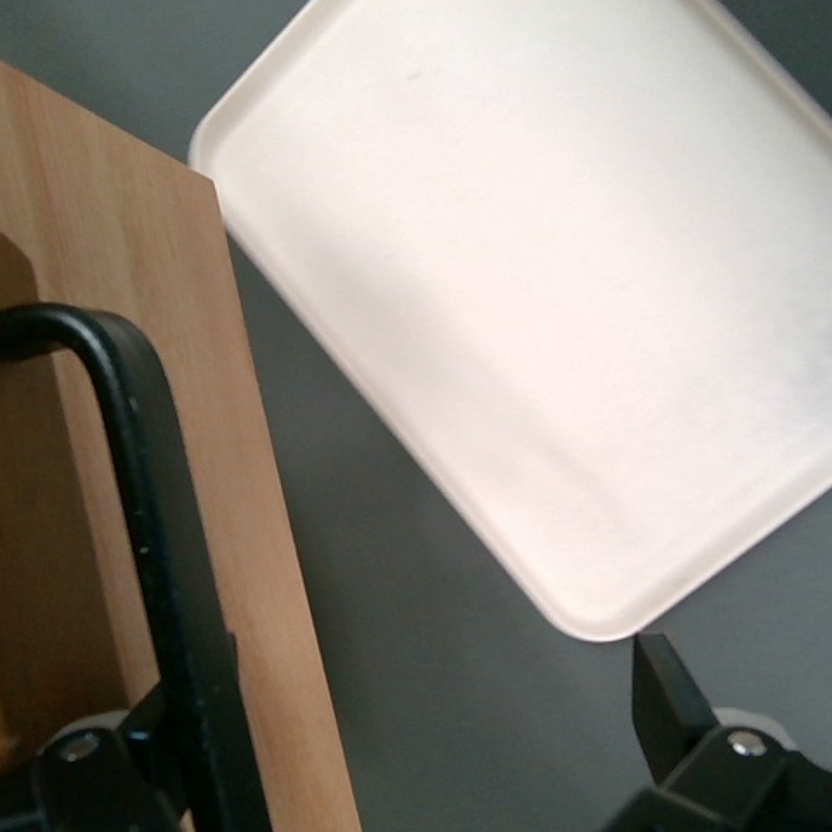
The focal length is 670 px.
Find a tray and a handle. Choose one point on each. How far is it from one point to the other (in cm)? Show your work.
Tray: pixel (604, 312), depth ~ 36.1 cm
Handle: pixel (151, 505), depth ~ 11.2 cm
Offset in the image plane ~ 14.5 cm
Depth offset = 36.1 - 11.2 = 24.9 cm
Straight-line distance = sqrt(offset in the image plane**2 + depth offset**2) = sqrt(14.5**2 + 24.9**2) = 28.8 cm
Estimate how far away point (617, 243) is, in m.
0.358
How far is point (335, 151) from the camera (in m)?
0.385
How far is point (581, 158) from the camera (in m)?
0.359
